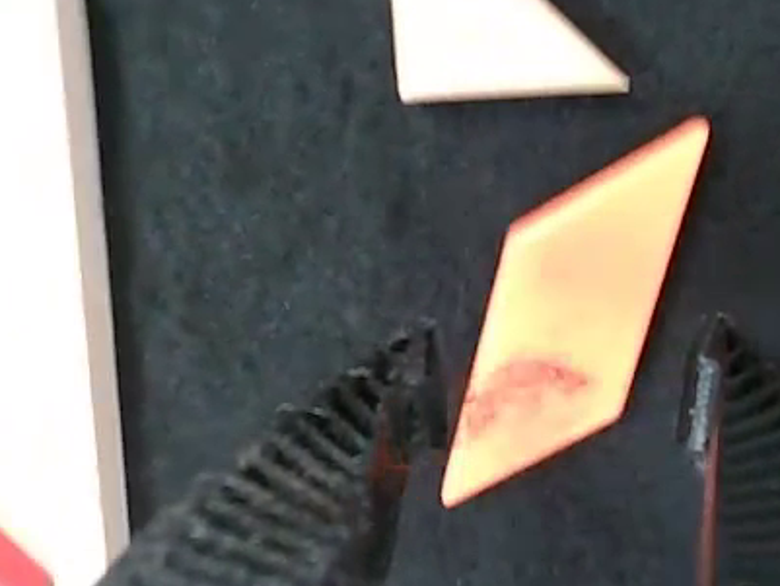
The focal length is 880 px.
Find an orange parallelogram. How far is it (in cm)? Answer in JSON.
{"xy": [584, 257], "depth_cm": 14.2}
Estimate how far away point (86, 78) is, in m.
0.146
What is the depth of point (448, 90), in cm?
13.8
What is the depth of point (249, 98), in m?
0.147
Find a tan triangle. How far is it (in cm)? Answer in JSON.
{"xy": [477, 34], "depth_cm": 13.5}
